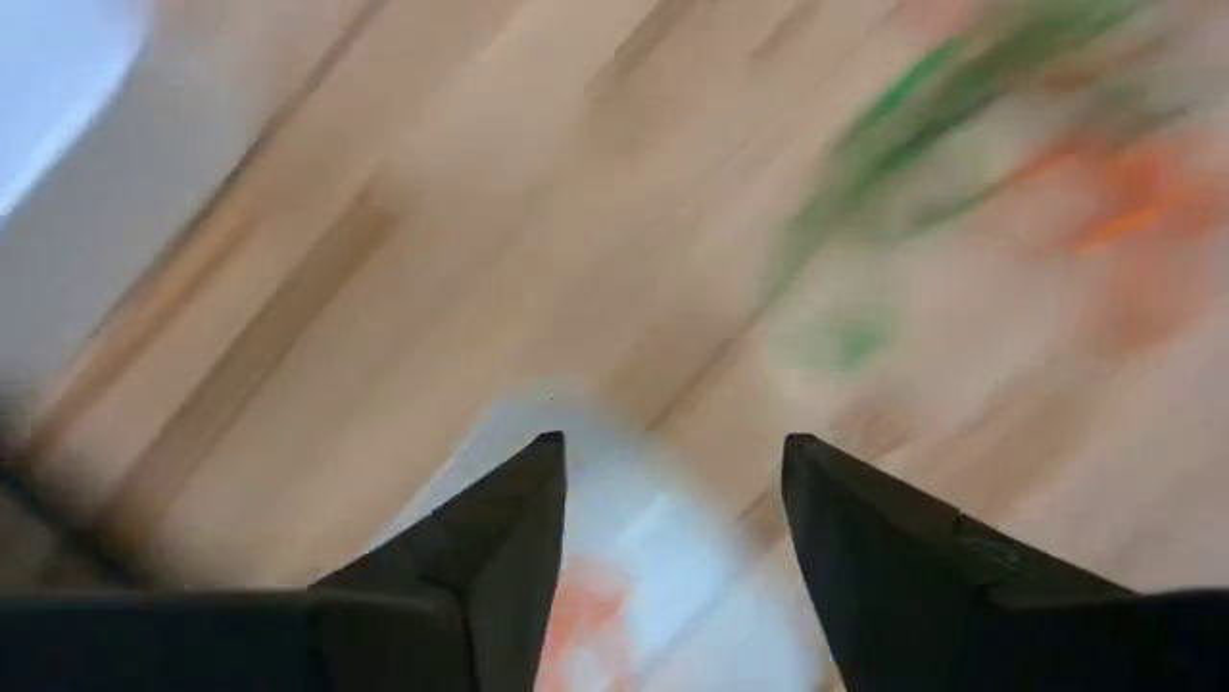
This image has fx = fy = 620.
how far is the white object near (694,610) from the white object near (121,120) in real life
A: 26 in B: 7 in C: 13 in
C: 13 in
